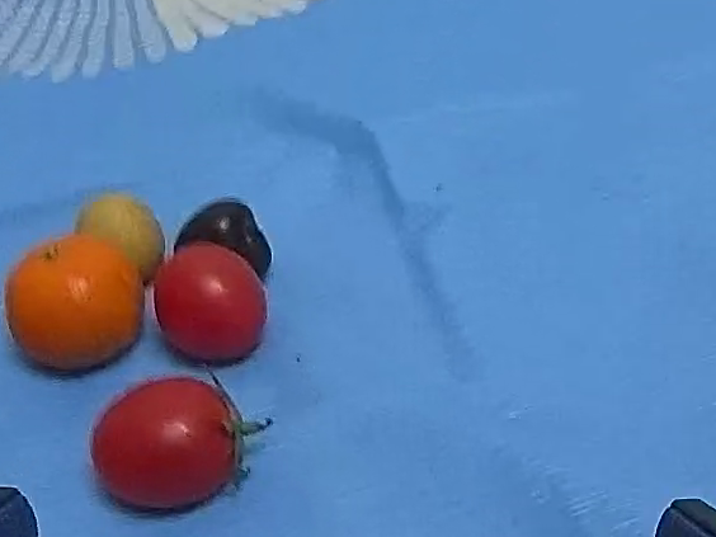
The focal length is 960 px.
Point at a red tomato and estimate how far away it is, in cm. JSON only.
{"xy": [205, 292], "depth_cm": 24.0}
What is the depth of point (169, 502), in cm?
20.6
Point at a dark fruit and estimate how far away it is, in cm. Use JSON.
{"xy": [226, 224], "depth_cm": 26.6}
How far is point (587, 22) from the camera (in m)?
0.378
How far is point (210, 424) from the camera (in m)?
0.205
